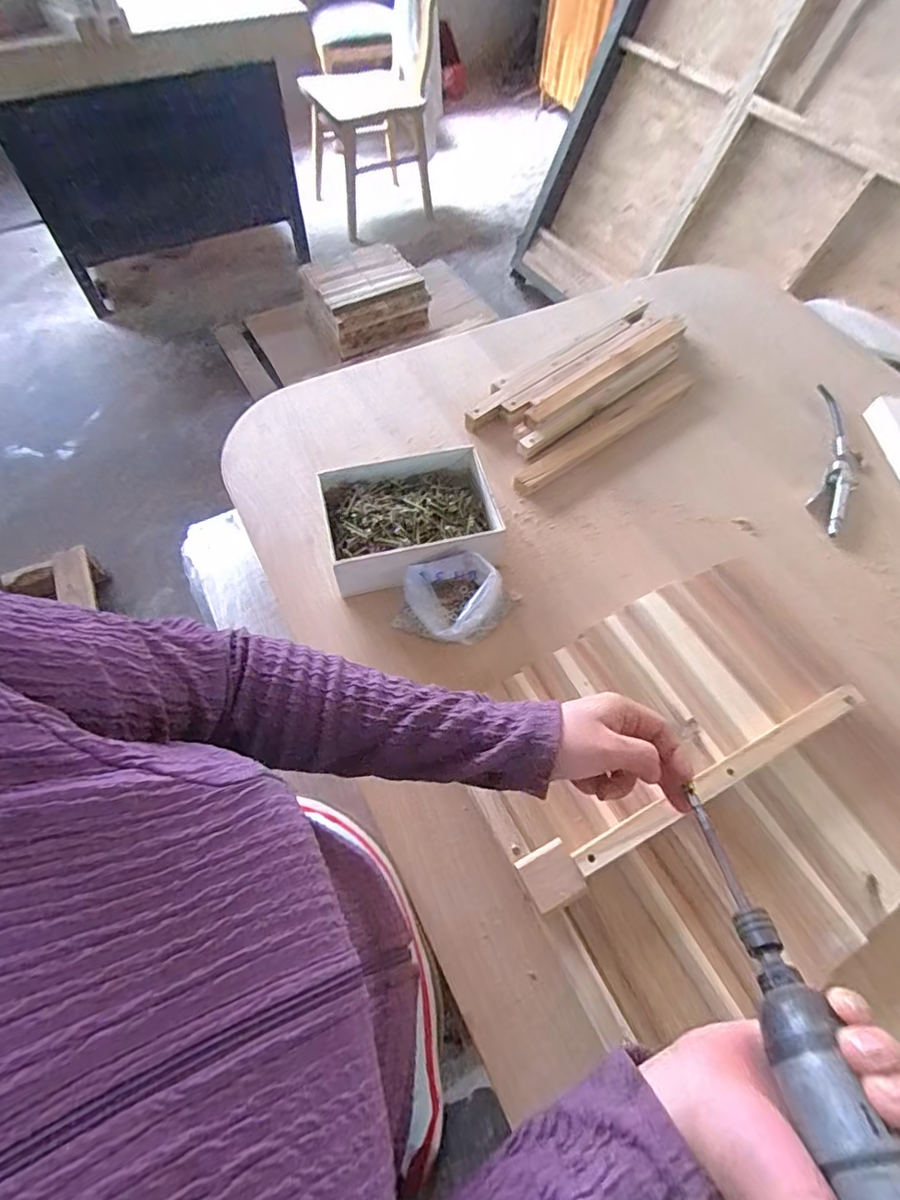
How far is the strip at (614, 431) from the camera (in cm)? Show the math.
Opposite edges: (514, 490), (690, 374)
Actual span ~ 29.8 cm
Apparent span = sqrt((690 - 514)**2 + (490 - 374)**2) = 211 px
Focal length ~ 540 px
Distance from the camera = focal length * actual span / apparent span = 540 * 29.8 / 211 = 76.3 cm
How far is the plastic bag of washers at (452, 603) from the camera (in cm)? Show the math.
Opposite edges: (404, 597), (509, 597)
Actual span ~ 11.4 cm
Apparent span = 509 - 404 = 105 px
Distance from the camera = focal length * actual span / apparent span = 540 * 11.4 / 105 = 58.6 cm
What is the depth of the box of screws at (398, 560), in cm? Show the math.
Opposite edges: (327, 539), (495, 499)
Actual span ~ 20.4 cm
Apparent span = sqrt((495 - 327)**2 + (539 - 499)**2) = 173 px
Distance from the camera = focal length * actual span / apparent span = 540 * 20.4 / 173 = 63.7 cm
